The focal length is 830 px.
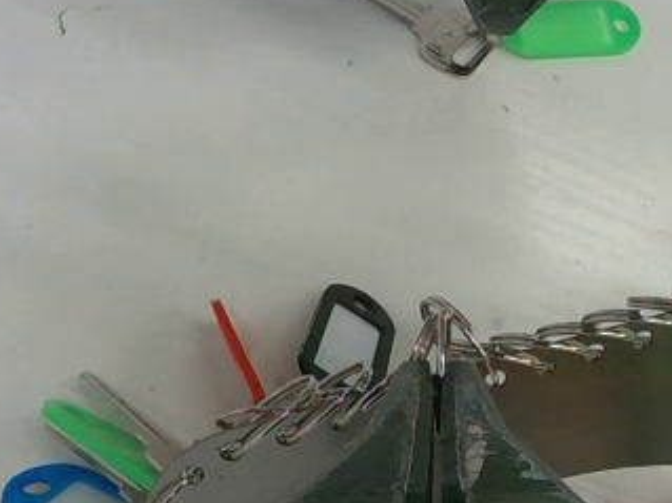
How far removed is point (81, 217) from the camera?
23.6 cm

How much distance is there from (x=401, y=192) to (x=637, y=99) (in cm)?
8.3

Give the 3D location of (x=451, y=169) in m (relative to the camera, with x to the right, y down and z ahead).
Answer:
(0.035, -0.024, 0.242)

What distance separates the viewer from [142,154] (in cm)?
24.4

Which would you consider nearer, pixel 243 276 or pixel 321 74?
pixel 243 276

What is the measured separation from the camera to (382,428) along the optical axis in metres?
0.108

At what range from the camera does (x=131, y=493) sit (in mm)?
203

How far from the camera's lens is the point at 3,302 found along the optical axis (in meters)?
0.227

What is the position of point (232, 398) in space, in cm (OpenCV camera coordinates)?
(-2.6, 3.8, 21.5)

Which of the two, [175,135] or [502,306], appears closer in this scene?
[502,306]

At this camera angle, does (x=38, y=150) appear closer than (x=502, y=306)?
No

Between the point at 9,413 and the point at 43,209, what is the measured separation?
0.186 feet

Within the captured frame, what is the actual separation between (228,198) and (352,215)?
35 mm

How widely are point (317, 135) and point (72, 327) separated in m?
0.086

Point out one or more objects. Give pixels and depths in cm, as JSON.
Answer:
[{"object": "table", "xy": [17, 148], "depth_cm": 24.6}]

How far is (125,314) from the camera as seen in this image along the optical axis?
22.5cm

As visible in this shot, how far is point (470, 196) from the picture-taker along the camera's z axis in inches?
9.37

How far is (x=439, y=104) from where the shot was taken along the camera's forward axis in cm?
25.1
